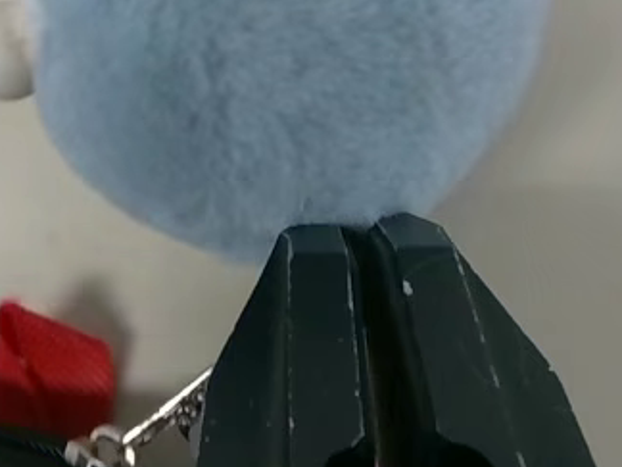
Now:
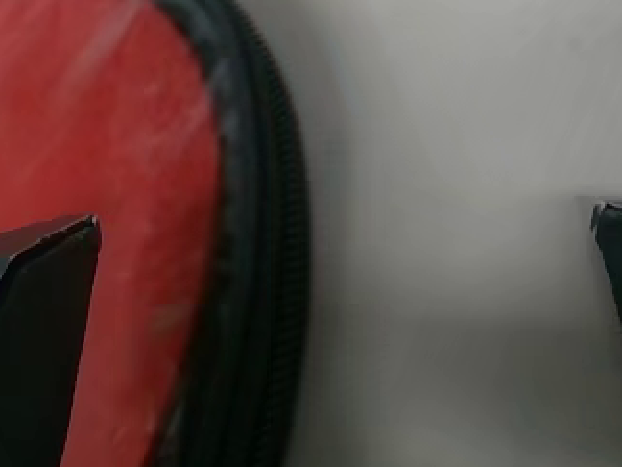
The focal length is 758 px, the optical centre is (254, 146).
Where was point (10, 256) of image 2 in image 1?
on the gripper
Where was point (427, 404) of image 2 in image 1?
out of view
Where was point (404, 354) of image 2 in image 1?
out of view
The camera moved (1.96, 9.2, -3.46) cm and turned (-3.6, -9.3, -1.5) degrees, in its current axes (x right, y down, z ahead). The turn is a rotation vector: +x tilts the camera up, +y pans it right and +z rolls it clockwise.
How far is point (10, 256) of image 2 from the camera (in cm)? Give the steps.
In image 1: it moves with the camera, so can't triangulate
Depth by eye ≈ 7.8 cm
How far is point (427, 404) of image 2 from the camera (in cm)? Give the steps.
In image 1: out of view, so can't triangulate
Depth by eye ≈ 9.9 cm
